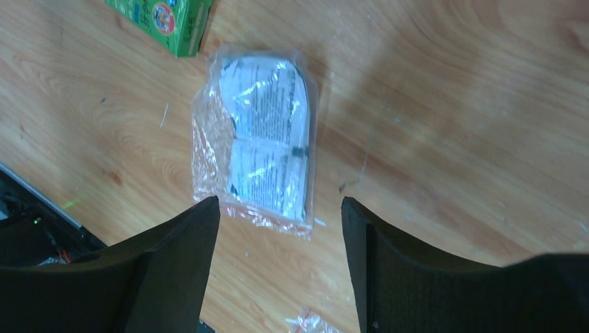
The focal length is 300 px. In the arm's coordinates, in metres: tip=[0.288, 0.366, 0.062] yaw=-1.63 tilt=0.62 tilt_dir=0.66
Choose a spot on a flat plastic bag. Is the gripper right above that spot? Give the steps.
Flat plastic bag: at (260, 142)
Spot straight below the gripper: (306, 177)
Gap right in the image ≈ -0.026 m
Gap up in the image ≈ 0.020 m
Image right, in the arm's axes = (cos(yaw), sin(yaw)) = (cos(-1.63), sin(-1.63)) = (-0.059, -0.998)
Image up, in the arm's axes = (-sin(yaw), cos(yaw)) = (0.998, -0.059)
Move = gap right × image right + gap up × image up = -0.026 × (-0.059, -0.998) + 0.020 × (0.998, -0.059) = (0.021, 0.025) m
Target = tip + move = (0.288, 0.366) + (0.021, 0.025) = (0.309, 0.391) m
Length of the move = √(0.021² + 0.025²) = 0.033 m
Lined up (within 0.02 m)? 0.033 ≥ 0.02, so no
